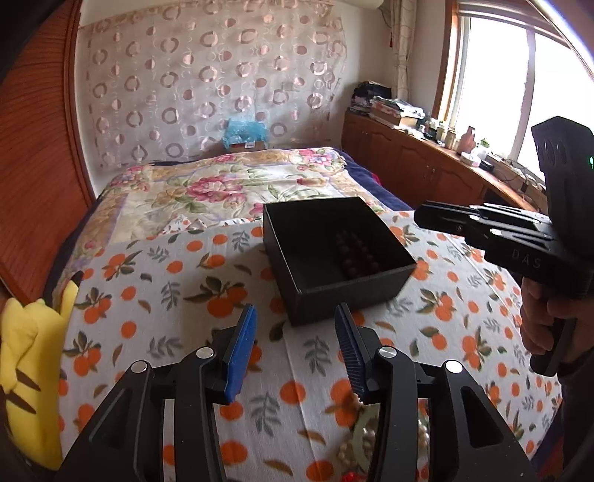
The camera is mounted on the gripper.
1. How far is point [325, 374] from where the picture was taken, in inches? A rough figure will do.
Roughly 7 inches.
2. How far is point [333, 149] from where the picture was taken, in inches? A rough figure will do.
Roughly 55 inches.
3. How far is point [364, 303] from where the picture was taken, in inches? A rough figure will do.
Roughly 9 inches.
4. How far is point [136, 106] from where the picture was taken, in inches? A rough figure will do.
Roughly 48 inches.
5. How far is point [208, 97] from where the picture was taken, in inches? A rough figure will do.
Roughly 57 inches.
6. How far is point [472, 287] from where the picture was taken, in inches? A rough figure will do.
Roughly 10 inches.
